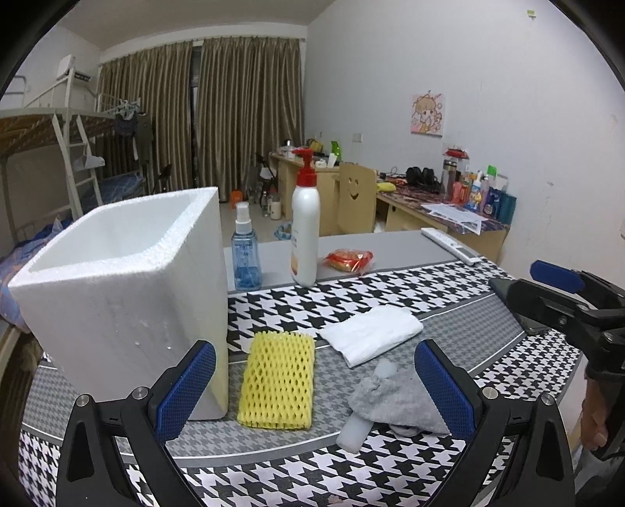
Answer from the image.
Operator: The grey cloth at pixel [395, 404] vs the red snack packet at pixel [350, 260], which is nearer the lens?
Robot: the grey cloth
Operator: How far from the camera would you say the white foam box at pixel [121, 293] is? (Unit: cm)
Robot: 9.3 cm
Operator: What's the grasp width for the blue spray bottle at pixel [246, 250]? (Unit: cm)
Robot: 3.8 cm
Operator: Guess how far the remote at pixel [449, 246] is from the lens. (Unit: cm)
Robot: 50.8 cm
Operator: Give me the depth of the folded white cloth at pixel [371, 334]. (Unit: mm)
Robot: 269 mm
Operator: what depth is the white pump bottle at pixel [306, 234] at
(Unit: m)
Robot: 0.325 m
